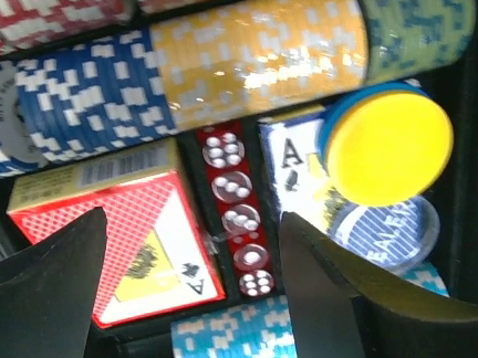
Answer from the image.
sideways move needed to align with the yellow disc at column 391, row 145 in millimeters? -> Right: 76 millimeters.
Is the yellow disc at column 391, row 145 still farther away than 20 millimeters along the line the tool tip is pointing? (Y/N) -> Y.
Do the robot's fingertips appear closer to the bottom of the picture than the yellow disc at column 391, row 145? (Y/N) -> Y.
